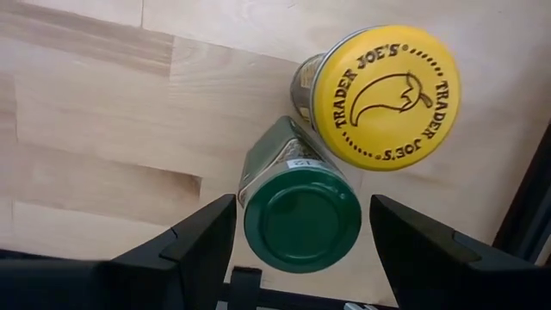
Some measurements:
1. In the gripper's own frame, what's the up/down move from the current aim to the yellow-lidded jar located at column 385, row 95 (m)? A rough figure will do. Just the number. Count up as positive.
0.04
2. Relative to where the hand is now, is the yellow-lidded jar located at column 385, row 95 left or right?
right
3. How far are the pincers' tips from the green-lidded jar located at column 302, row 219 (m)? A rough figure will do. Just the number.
0.01
